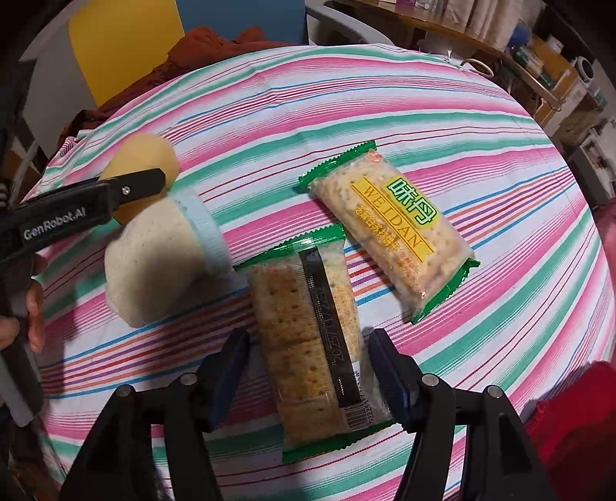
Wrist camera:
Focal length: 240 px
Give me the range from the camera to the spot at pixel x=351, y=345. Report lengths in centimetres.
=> 11.5 centimetres
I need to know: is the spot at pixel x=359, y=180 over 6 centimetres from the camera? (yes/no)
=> Yes
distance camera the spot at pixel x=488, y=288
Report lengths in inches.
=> 5.4 inches
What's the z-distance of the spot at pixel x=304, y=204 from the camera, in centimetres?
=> 15.7 centimetres
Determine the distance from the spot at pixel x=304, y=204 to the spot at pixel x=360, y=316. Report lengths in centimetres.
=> 8.2 centimetres
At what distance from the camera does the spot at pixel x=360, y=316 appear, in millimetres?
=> 136 millimetres
